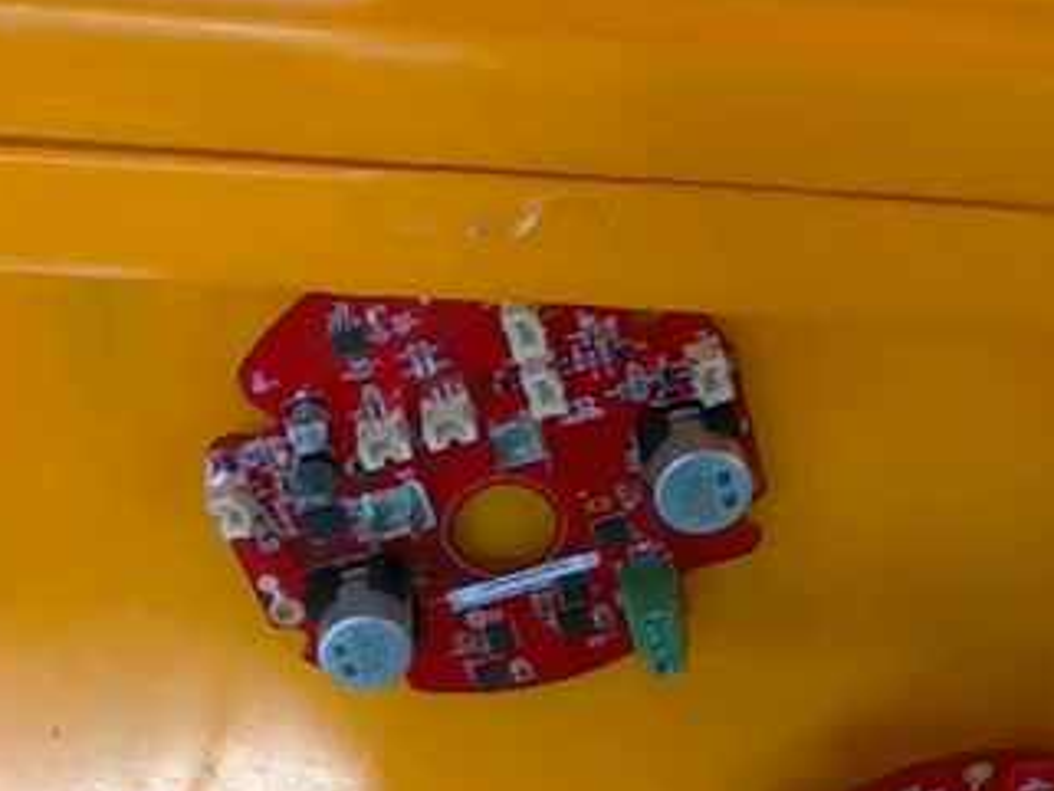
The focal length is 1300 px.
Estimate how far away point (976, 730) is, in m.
0.257
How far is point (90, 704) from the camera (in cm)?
24.3
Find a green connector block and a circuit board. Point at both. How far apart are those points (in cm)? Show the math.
Green connector block: at (651, 598), depth ≈ 22.6 cm
Circuit board: at (389, 431), depth ≈ 21.1 cm
Difference across the image ≈ 5.3 cm
Depth difference = 22.6 - 21.1 = 1.5 cm
Distance = sqrt(difference across the image^2 + depth difference^2) = sqrt(5.3^2 + 1.5^2) = 5.5 cm
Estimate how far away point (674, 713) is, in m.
0.251
